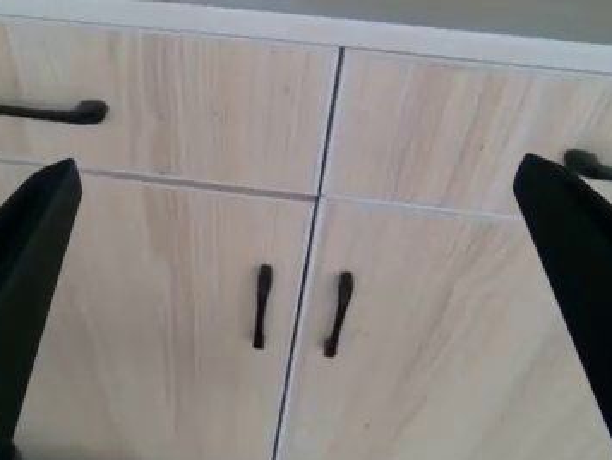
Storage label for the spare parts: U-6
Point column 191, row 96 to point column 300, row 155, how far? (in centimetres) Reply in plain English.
From point column 191, row 96 to point column 300, row 155 it is 9.2 centimetres.

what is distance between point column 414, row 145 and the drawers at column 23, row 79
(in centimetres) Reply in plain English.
The 3D distance between point column 414, row 145 and the drawers at column 23, row 79 comes to 28.1 centimetres.

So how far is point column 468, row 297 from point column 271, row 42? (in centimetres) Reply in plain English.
The Euclidean distance from point column 468, row 297 to point column 271, row 42 measures 33.6 centimetres.

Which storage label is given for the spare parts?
The spare parts are labelled for U-6.

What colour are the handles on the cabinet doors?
The handles on the cabinet doors are black.

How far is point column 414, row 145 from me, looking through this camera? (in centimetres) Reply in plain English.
The distance between the lens and point column 414, row 145 is 40.8 centimetres.

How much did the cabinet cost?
Can't tell from the photo.

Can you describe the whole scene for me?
The view shows the front of a cabinet with a pale wood-grain finish, with two drawers above two closed doors. Dark gripper fingers come in from the left and right edges, and a pale countertop edge runs along the top.

